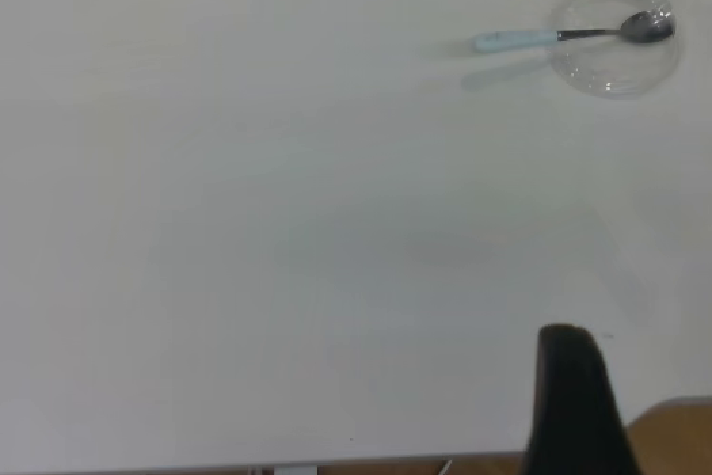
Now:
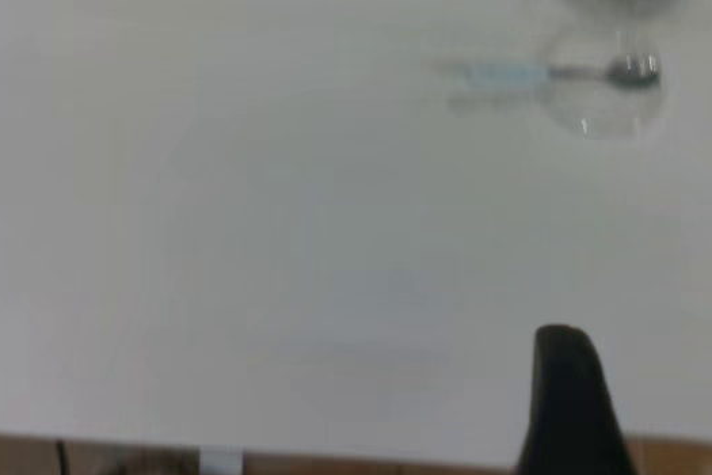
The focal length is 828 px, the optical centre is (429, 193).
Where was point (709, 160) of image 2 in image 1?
out of view
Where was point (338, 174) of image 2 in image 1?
[356, 166]
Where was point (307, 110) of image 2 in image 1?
[317, 108]
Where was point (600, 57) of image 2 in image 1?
[609, 16]
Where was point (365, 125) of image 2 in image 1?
[377, 115]
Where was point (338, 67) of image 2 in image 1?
[343, 62]
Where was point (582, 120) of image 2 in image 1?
[600, 80]
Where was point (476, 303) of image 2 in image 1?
[515, 277]
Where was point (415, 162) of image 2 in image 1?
[433, 144]
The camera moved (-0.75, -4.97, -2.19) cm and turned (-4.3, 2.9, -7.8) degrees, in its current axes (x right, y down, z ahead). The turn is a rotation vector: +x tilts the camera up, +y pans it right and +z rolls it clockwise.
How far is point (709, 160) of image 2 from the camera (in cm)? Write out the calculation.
In image 1: out of view, so can't triangulate
Depth ~ 55.2 cm
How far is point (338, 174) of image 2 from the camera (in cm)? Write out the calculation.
In image 1: (356, 166)
Lens distortion: small
Corrected for the turn = (356, 166) rotated by (4.3, -2.9, 7.8) degrees = (322, 91)
Parallax in y = 91 - 174 = -83 px
Pixels from centre = 91 - 193 = -102 px
Depth = (focal length * move down - pixels from centre * move ahead) / parallax = (828 * (-4.97) - (-102) * (-2.19)) / (-83) = (-4115.16 - 223.38) / (-83) = -4338.54 / (-83) = 52.3 cm
